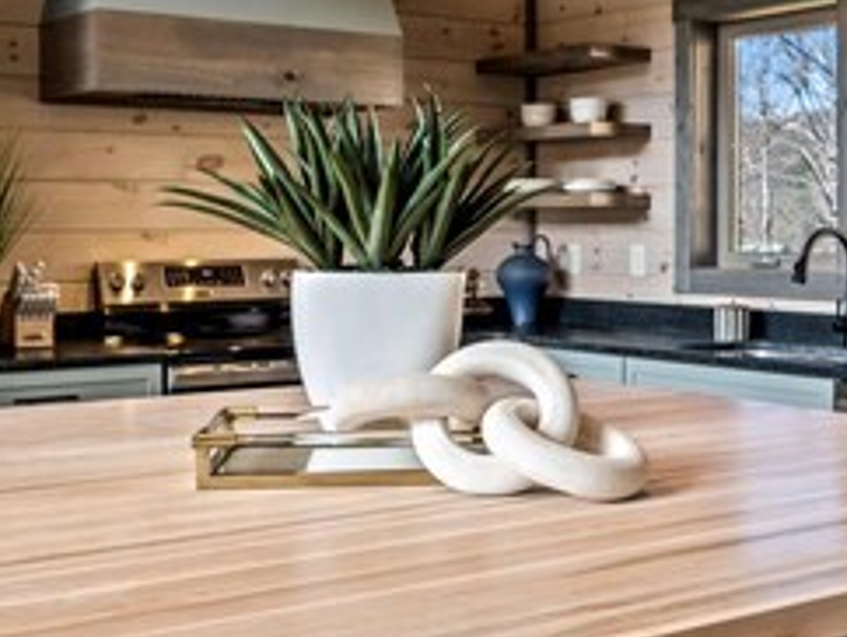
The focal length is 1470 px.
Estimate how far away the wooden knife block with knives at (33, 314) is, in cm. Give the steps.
Endpoints: (32, 264), (27, 356)
Physical size ≈ 25.5 cm
Size in the image = √((32 - 27)² + (356 - 264)²) = 92 px
Depth = focal length · physical size / size in the image = 1470 · 25.5 / 92 = 407.4 cm
